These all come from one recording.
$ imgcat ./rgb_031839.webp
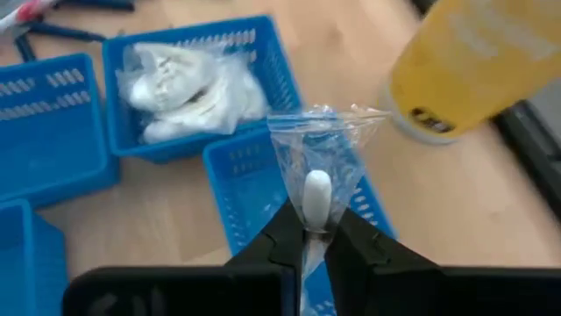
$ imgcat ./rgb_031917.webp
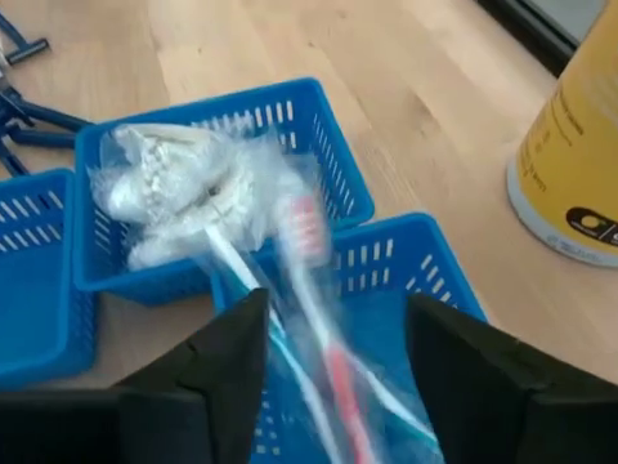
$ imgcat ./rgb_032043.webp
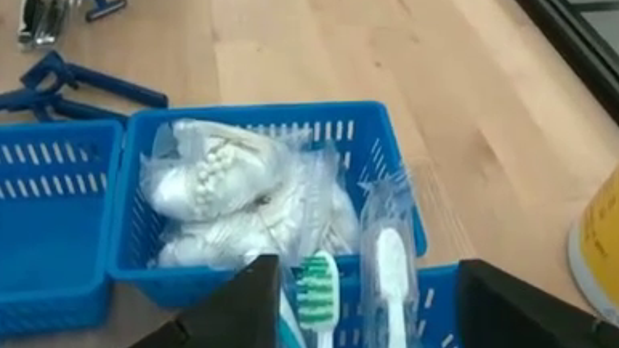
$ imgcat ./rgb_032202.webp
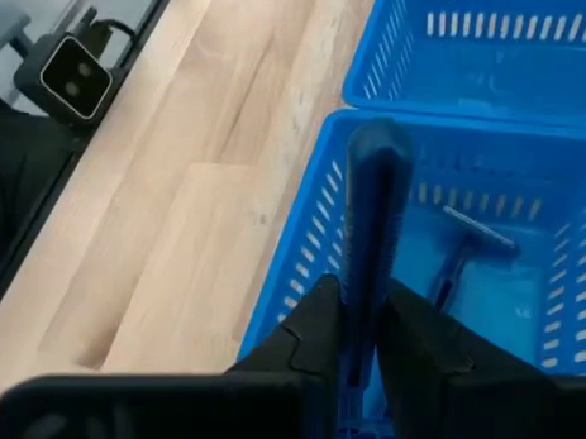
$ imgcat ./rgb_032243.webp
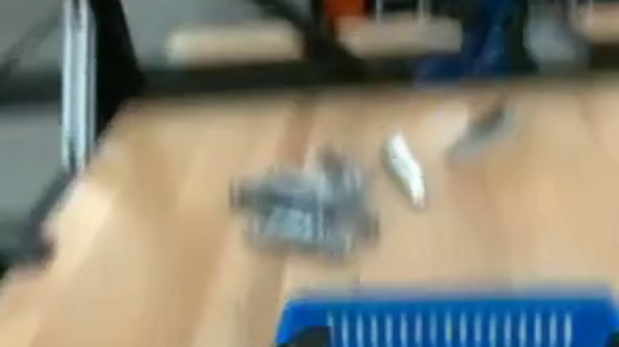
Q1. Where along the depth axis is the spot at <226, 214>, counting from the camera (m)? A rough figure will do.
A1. In this image, the depth of the spot at <226, 214> is roughly 0.49m.

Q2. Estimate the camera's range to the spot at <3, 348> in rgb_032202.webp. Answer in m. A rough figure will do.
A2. The spot at <3, 348> in rgb_032202.webp sits 0.23m from the camera.

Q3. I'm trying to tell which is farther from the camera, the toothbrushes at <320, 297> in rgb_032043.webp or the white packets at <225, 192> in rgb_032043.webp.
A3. Between the white packets at <225, 192> in rgb_032043.webp and the toothbrushes at <320, 297> in rgb_032043.webp, the one that lies farther from the camera is the white packets.

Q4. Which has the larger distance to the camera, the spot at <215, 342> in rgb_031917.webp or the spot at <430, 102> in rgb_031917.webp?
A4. Out of the spot at <215, 342> in rgb_031917.webp and the spot at <430, 102> in rgb_031917.webp, the one further from the camera is the spot at <430, 102> in rgb_031917.webp.

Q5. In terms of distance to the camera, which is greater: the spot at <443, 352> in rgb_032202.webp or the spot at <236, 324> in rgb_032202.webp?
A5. Depth comparison of the spot at <443, 352> in rgb_032202.webp and the spot at <236, 324> in rgb_032202.webp: the farther is the spot at <236, 324> in rgb_032202.webp.

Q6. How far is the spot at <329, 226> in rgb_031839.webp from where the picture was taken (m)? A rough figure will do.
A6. The spot at <329, 226> in rgb_031839.webp sits 0.08m from the camera.

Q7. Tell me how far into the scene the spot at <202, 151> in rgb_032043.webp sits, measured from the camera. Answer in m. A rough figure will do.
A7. The distance between the lens and the spot at <202, 151> in rgb_032043.webp is 0.24m.

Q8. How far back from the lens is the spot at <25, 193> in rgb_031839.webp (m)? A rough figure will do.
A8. The camera sees the spot at <25, 193> in rgb_031839.webp at a depth of 0.19m.

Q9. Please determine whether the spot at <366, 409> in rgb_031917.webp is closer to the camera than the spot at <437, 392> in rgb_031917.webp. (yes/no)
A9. No

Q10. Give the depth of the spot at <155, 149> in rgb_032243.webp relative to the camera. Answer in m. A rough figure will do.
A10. The camera is separated from the spot at <155, 149> in rgb_032243.webp by 0.59m.

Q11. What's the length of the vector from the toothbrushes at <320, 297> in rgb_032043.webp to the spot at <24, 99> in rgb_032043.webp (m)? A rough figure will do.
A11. The 3D distance between the toothbrushes at <320, 297> in rgb_032043.webp and the spot at <24, 99> in rgb_032043.webp comes to 0.28m.

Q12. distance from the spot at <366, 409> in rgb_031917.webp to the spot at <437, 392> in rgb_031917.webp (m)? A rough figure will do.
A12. As the crow flies, the spot at <366, 409> in rgb_031917.webp to the spot at <437, 392> in rgb_031917.webp is 0.09m.

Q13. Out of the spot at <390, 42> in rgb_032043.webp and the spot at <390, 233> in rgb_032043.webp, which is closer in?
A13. Of the spot at <390, 42> in rgb_032043.webp and the spot at <390, 233> in rgb_032043.webp, the lower depth value goes to the spot at <390, 233> in rgb_032043.webp.

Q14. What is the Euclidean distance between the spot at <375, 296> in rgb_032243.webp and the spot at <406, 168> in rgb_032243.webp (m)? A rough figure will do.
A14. The spot at <406, 168> in rgb_032243.webp lies at a distance from the spot at <375, 296> in rgb_032243.webp of about 0.21m.

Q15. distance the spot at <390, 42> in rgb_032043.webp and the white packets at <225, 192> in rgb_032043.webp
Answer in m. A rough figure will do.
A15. The Euclidean distance from the spot at <390, 42> in rgb_032043.webp to the white packets at <225, 192> in rgb_032043.webp measures 0.27m.

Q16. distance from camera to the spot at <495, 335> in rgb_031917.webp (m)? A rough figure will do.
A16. The camera is separated from the spot at <495, 335> in rgb_031917.webp by 0.08m.

